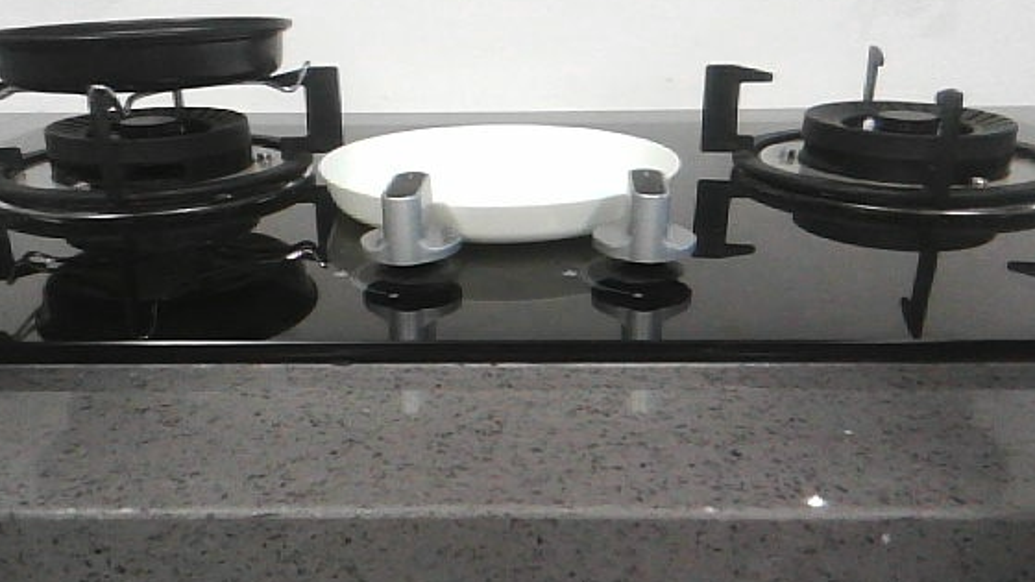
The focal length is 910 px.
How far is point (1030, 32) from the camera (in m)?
0.757
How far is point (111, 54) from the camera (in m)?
0.438
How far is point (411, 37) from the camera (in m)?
0.766
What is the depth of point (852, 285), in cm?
83.8
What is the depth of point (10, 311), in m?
0.868
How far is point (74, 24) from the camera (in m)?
0.770
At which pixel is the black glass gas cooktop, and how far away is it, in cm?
(797, 296), 84.4 cm
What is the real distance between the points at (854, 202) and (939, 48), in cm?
40.4
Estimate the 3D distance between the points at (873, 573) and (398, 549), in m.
0.123
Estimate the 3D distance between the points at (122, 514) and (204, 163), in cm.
30.4
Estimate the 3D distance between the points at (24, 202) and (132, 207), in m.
0.058
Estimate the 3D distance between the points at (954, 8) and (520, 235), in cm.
56.3
